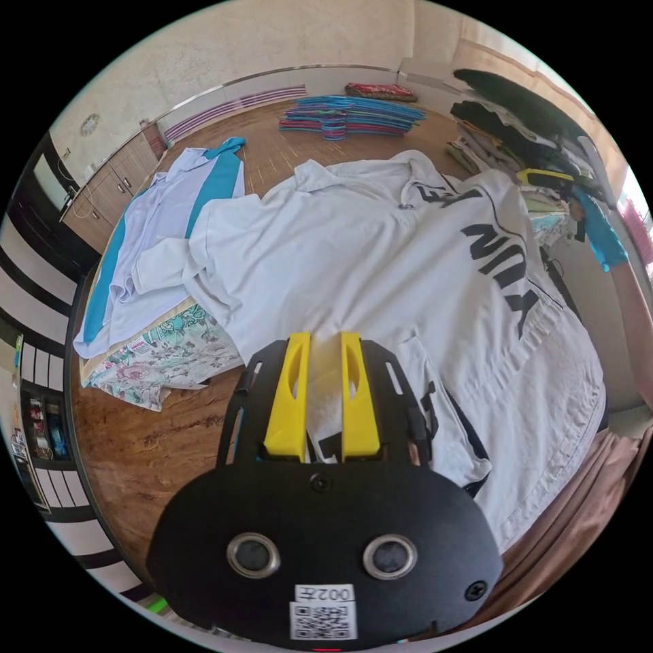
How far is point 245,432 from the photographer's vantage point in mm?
63

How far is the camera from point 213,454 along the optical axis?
61.4cm

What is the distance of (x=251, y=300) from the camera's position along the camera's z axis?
8.29 inches

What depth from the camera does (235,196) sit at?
0.289 meters

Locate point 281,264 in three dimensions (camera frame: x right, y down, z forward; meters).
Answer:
(-0.057, -0.081, 0.220)

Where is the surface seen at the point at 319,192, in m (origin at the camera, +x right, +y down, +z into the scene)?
(-0.016, -0.222, 0.260)

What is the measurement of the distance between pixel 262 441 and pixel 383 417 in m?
0.047

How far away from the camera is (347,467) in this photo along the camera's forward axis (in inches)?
1.93

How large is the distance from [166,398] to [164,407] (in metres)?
0.044

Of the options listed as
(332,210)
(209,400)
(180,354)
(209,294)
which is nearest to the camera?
(209,294)

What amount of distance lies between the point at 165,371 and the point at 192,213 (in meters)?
0.344

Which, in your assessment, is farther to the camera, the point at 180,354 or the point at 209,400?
the point at 209,400

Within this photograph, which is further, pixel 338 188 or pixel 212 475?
pixel 338 188

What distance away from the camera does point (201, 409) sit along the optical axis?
0.672m

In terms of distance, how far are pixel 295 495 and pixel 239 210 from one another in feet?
1.061

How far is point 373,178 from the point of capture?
26.6 cm

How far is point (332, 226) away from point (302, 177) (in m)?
0.137

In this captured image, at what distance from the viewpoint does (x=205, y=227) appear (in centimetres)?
22.1

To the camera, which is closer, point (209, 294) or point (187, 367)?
point (209, 294)

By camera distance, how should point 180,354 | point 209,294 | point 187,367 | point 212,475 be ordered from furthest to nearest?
point 187,367 → point 180,354 → point 209,294 → point 212,475

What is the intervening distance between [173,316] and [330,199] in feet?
0.965

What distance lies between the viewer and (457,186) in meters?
0.253

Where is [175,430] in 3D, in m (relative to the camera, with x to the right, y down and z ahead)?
(-0.707, 0.458, 0.640)
